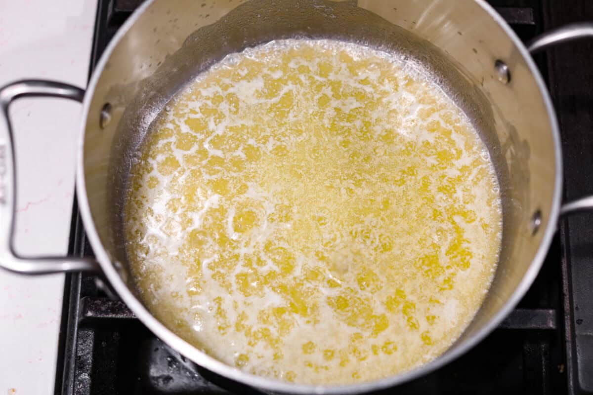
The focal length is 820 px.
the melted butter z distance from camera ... 47.4 cm
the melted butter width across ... 21.5 cm
